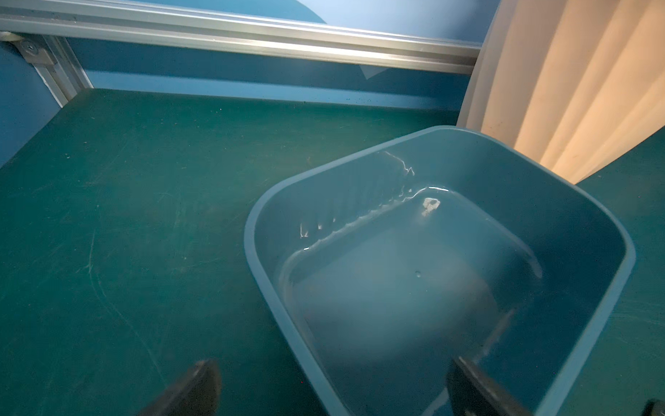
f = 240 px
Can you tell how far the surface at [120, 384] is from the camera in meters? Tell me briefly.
Close to 0.129 meters.
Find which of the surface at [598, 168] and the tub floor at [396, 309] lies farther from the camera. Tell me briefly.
The surface at [598, 168], by depth.
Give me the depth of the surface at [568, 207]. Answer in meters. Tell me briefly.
Around 0.184 meters.
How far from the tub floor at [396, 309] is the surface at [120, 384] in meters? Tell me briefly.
0.168 meters
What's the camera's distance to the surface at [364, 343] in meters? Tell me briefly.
Depth: 0.154 meters.
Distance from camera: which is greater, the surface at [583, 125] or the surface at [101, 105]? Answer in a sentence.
The surface at [101, 105] is further.
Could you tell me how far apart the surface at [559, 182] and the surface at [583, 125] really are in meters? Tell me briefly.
About 0.058 meters apart.
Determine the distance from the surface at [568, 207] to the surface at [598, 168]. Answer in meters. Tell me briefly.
0.094 meters or so.
